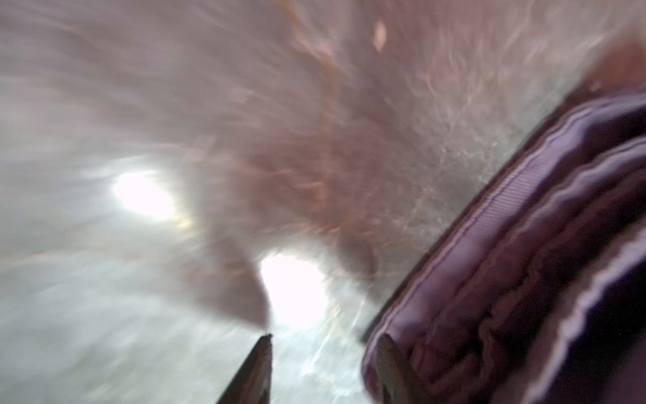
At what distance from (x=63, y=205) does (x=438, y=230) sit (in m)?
0.121

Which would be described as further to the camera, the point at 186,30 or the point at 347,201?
the point at 347,201

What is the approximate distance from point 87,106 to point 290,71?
50mm

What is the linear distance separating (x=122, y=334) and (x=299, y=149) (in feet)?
0.283

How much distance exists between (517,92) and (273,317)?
115 mm

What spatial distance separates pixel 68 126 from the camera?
6.3cm

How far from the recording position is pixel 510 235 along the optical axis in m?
0.101

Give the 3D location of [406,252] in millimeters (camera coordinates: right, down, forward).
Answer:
(33, 19, 102)

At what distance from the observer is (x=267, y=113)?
0.235 ft

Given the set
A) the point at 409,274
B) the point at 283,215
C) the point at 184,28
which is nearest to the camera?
the point at 184,28

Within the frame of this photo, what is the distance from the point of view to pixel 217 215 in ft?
0.262

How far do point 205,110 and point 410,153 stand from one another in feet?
0.208

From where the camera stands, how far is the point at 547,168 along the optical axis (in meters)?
0.094

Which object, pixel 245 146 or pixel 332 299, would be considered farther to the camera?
pixel 332 299

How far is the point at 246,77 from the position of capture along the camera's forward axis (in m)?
0.067

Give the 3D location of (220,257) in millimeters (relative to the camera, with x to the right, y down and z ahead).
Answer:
(-34, 17, 85)

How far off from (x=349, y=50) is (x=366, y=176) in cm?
3.5

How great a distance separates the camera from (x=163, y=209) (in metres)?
0.076

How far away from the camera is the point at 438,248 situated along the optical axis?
10.4cm

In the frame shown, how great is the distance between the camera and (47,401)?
0.093 meters

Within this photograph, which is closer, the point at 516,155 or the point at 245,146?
the point at 245,146

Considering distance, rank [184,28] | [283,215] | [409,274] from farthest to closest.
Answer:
[409,274]
[283,215]
[184,28]

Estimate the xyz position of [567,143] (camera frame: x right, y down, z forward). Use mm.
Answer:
(88, -20, 92)
